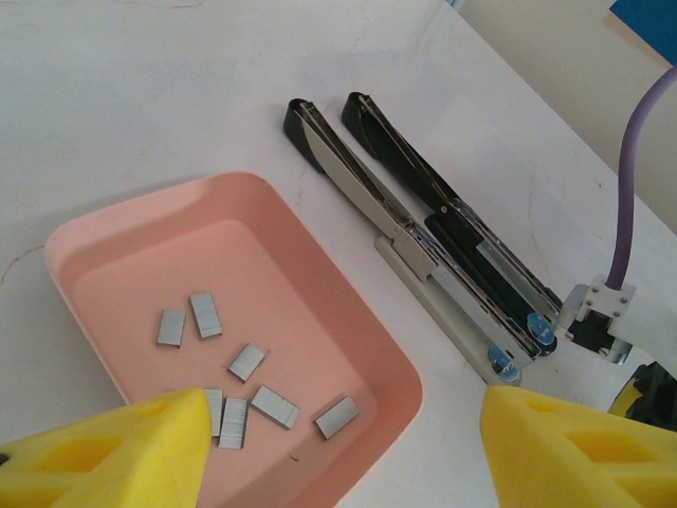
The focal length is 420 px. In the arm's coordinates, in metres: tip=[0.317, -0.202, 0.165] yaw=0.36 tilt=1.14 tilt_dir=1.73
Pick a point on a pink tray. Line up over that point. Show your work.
Pink tray: at (126, 229)
Going straight down, the gripper lands at: (226, 493)
Offset right in the picture ≈ -0.080 m
Offset up in the picture ≈ 0.120 m
Picture right, in the arm's axes = (cos(yaw), sin(yaw)) = (cos(0.36), sin(0.36)) = (0.936, 0.352)
Picture up, in the arm's axes = (-sin(yaw), cos(yaw)) = (-0.352, 0.936)
Move = offset right × picture right + offset up × picture up = -0.080 × (0.936, 0.352) + 0.120 × (-0.352, 0.936) = (-0.117, 0.084) m
Target = tip + move = (0.317, -0.202) + (-0.117, 0.084) = (0.200, -0.118) m
Length of the move = √((-0.117)² + 0.084²) = 0.144 m
Lined up before the move (within 0.02 m)? 0.144 ≥ 0.02, so no
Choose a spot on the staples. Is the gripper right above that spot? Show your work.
Staples: at (248, 362)
Going straight down, the gripper lands at: (226, 493)
Offset right in the picture ≈ 0.000 m
Offset up in the picture ≈ 0.064 m
Picture right, in the arm's axes = (cos(yaw), sin(yaw)) = (cos(0.36), sin(0.36)) = (0.936, 0.352)
Picture up, in the arm's axes = (-sin(yaw), cos(yaw)) = (-0.352, 0.936)
Move = offset right × picture right + offset up × picture up = 0.000 × (0.936, 0.352) + 0.064 × (-0.352, 0.936) = (-0.023, 0.060) m
Target = tip + move = (0.317, -0.202) + (-0.023, 0.060) = (0.294, -0.142) m
Length of the move = √((-0.023)² + 0.060²) = 0.064 m
Lined up (within 0.02 m)? 0.064 ≥ 0.02, so no
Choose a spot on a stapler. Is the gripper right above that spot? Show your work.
Stapler: at (424, 243)
Going straight down, the gripper lands at: (226, 493)
Offset right in the picture ≈ 0.116 m
Offset up in the picture ≈ 0.169 m
Picture right, in the arm's axes = (cos(yaw), sin(yaw)) = (cos(0.36), sin(0.36)) = (0.936, 0.352)
Picture up, in the arm's axes = (-sin(yaw), cos(yaw)) = (-0.352, 0.936)
Move = offset right × picture right + offset up × picture up = 0.116 × (0.936, 0.352) + 0.169 × (-0.352, 0.936) = (0.049, 0.199) m
Target = tip + move = (0.317, -0.202) + (0.049, 0.199) = (0.366, -0.003) m
Length of the move = √(0.049² + 0.199²) = 0.205 m
Lined up (within 0.02 m)? 0.205 ≥ 0.02, so no
